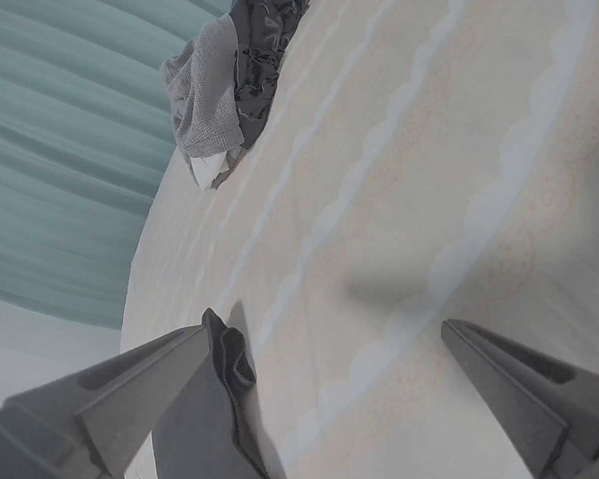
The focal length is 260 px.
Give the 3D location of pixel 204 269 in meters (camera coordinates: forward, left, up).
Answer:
(0.315, 0.118, -0.039)

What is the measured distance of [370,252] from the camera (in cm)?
12.7

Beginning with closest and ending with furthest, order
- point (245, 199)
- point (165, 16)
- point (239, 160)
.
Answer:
1. point (245, 199)
2. point (239, 160)
3. point (165, 16)

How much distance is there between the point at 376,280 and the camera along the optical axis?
12.1cm

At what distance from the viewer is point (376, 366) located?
0.11m

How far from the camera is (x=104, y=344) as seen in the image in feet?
6.90

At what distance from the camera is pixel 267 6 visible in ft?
0.92

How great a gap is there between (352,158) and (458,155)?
6.8cm

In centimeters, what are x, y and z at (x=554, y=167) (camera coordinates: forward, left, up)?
(6.4, -9.1, 2.3)

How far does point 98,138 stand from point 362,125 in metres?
1.72

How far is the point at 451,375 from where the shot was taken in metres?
0.08

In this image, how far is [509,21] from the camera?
75 mm

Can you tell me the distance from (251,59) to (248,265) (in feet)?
0.84

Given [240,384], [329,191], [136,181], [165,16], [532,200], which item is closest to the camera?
[532,200]

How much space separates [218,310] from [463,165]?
0.25 m

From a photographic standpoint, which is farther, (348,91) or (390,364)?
(348,91)

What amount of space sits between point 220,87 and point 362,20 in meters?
0.18

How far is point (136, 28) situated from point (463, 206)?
1637mm

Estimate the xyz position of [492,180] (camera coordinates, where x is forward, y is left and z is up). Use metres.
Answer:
(0.084, -0.076, 0.021)

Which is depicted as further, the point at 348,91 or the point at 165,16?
the point at 165,16

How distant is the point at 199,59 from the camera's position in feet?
0.81

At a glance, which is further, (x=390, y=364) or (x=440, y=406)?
(x=390, y=364)

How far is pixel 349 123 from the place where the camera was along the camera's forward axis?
0.527 feet
